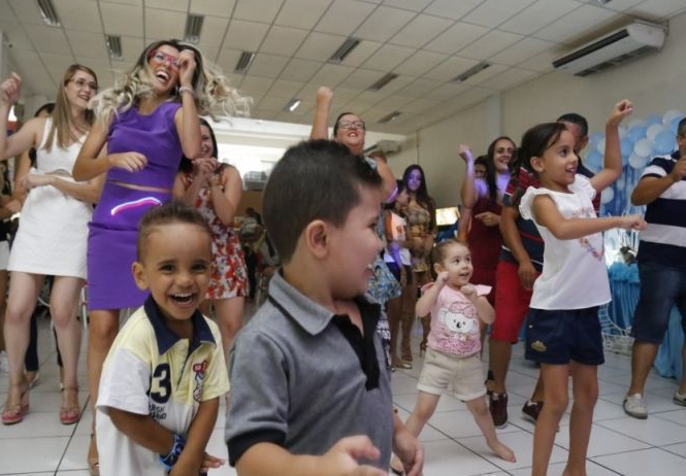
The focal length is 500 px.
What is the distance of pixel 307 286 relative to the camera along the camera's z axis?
2.52 ft

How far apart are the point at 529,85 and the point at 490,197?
536 cm

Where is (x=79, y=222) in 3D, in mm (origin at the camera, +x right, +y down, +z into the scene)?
(-1191, -72, 2266)

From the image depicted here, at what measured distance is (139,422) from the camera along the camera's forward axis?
98 centimetres

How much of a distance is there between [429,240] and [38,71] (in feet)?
22.0

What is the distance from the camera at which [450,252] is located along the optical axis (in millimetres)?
2181

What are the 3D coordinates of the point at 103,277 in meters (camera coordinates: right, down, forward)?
(-0.81, 0.13, 1.69)

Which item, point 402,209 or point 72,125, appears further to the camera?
point 402,209

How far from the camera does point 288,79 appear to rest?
785 cm

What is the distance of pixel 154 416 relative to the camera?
1.04 meters

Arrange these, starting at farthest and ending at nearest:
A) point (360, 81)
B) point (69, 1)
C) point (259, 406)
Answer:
point (360, 81), point (69, 1), point (259, 406)

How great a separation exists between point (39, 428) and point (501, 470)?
6.81ft

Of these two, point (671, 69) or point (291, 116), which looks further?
point (291, 116)

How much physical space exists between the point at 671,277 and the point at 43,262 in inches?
128

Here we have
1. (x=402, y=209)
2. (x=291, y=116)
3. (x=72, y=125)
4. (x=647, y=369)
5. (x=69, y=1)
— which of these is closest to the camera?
(x=72, y=125)

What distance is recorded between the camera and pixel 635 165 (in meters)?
4.83

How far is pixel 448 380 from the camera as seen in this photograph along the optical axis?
211cm

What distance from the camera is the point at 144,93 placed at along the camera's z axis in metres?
1.79

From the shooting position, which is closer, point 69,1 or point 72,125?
point 72,125

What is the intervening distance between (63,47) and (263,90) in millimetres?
2923

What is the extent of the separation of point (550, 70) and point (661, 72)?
5.80ft

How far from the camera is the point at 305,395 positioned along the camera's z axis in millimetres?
719

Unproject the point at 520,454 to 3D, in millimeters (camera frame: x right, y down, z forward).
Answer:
(774, 947, 2176)
